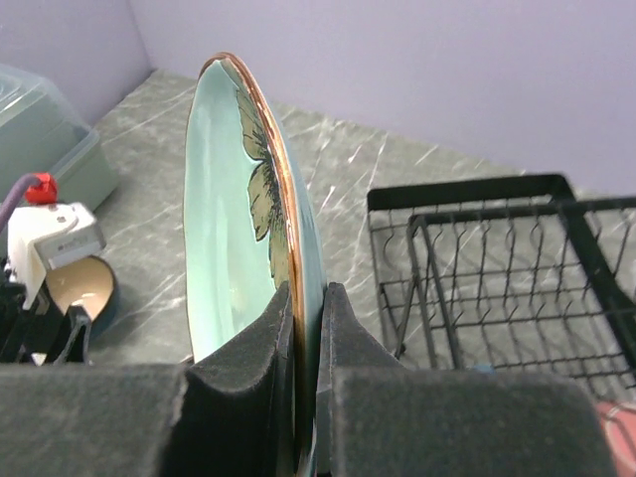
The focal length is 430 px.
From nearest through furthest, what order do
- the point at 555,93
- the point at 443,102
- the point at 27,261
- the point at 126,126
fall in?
the point at 27,261
the point at 555,93
the point at 443,102
the point at 126,126

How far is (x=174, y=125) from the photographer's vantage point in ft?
2.717

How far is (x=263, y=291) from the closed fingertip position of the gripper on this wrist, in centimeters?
5.3

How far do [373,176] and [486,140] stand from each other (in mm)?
194

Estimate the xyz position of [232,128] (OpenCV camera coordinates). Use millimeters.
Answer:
(-40, -52, 204)

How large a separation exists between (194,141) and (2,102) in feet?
1.562

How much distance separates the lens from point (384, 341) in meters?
0.549

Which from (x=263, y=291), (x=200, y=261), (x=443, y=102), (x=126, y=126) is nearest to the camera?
(x=263, y=291)

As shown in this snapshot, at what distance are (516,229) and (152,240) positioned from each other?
0.553 metres

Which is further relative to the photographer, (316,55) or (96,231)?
(316,55)

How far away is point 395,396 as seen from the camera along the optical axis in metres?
0.032

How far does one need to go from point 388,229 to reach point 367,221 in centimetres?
3.5

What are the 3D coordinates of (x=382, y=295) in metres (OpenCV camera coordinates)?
(0.088, 0.078, 0.588)

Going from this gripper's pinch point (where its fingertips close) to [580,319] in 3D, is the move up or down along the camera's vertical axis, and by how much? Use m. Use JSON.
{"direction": "down", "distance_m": 0.087}

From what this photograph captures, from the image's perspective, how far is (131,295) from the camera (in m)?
0.618

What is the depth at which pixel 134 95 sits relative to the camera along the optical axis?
0.894m

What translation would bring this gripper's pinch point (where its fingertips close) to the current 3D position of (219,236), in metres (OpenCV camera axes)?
(-0.053, -0.019, 0.091)

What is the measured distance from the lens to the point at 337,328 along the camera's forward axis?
98 mm

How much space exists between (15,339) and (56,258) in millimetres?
59

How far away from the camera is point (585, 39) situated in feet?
1.713

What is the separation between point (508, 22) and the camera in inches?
21.67

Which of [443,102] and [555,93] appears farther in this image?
[443,102]

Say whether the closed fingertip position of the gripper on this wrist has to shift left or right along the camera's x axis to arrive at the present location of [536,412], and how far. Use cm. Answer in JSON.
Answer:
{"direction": "right", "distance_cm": 1.7}

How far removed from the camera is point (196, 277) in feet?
0.861

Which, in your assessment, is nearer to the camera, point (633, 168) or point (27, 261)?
point (27, 261)

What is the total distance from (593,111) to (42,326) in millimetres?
682

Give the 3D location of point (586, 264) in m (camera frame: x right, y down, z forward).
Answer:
(0.346, 0.034, 0.541)
